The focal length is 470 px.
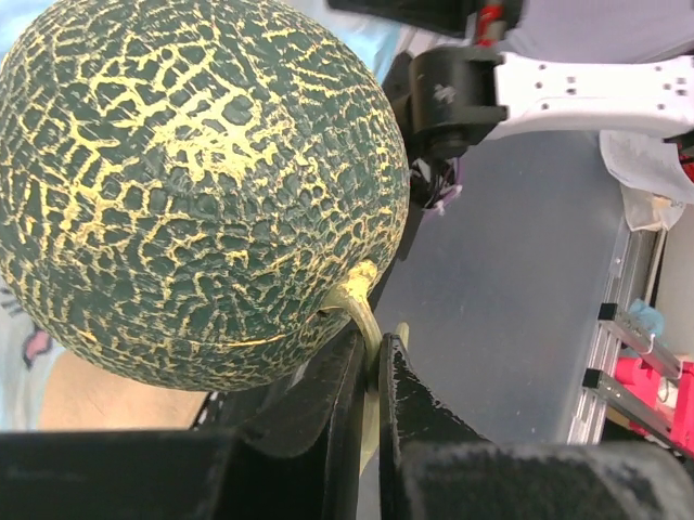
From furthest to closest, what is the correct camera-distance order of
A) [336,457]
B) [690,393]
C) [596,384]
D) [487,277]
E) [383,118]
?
[690,393] > [596,384] > [487,277] > [383,118] > [336,457]

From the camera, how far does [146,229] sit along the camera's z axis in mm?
97

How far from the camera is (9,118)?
0.104 meters

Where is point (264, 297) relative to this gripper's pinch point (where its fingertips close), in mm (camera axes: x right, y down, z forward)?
(-27, -17, -41)

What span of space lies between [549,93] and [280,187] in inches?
14.14

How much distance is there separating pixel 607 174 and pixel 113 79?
0.832 meters

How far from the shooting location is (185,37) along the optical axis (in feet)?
0.336

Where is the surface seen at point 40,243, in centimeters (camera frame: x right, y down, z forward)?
(-6.3, -0.3, 10.3)

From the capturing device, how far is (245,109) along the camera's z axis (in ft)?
0.328

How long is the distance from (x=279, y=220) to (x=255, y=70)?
0.033m

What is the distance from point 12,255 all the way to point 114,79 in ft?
0.145

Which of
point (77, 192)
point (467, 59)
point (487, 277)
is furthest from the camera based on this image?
point (487, 277)

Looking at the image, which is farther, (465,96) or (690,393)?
(690,393)

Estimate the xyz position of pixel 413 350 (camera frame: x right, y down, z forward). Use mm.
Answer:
(74, 100, 509)

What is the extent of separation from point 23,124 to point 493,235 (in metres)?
0.554

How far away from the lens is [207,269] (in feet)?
0.331

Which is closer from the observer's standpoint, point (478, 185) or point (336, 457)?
point (336, 457)

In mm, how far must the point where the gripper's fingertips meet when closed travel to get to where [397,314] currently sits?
357

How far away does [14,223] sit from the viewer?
0.344 ft

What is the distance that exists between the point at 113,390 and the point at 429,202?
0.354 m

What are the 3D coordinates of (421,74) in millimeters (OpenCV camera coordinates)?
(63, -155, 385)

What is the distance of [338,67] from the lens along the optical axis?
0.115 m

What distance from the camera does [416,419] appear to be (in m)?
0.078

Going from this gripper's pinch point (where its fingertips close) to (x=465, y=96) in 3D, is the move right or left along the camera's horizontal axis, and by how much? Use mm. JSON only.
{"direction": "right", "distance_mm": 90}

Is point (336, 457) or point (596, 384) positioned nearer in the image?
point (336, 457)

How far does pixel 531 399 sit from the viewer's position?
2.019 ft

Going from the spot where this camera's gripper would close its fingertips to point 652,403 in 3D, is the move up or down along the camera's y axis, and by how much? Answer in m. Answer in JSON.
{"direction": "down", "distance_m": 0.239}
